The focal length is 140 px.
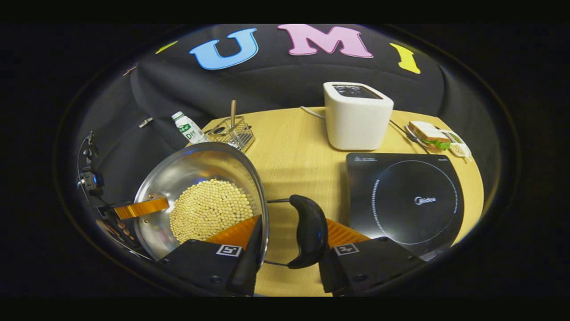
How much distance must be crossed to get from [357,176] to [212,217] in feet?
0.806

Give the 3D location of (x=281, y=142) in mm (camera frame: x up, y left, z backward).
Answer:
(95, 12, -387)

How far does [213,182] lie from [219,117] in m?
0.716

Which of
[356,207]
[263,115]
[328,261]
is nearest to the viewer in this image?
[328,261]

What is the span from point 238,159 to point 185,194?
6.21 inches

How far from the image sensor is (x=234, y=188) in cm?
20.5

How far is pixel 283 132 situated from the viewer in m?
0.420

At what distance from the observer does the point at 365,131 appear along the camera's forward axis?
0.227 meters

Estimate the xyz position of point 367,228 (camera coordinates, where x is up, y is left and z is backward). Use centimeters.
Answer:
(-9.0, -11.4, -14.3)

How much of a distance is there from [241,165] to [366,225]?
0.196 meters

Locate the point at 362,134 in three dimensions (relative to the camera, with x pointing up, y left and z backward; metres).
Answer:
(0.087, -0.162, -0.239)

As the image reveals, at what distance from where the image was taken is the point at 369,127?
215 millimetres

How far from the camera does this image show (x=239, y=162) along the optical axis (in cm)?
16.7

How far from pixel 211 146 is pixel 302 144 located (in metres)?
0.247

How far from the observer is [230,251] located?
0.210 feet

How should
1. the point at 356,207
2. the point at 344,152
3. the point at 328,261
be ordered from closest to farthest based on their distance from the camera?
1. the point at 328,261
2. the point at 356,207
3. the point at 344,152

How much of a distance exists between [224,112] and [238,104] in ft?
0.345

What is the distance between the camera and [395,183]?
6.55 inches

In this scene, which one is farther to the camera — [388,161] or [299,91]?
[299,91]

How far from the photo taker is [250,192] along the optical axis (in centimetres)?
18.7

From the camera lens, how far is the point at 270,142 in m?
0.401

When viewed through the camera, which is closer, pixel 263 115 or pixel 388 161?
pixel 388 161

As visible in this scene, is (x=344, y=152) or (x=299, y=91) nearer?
(x=344, y=152)
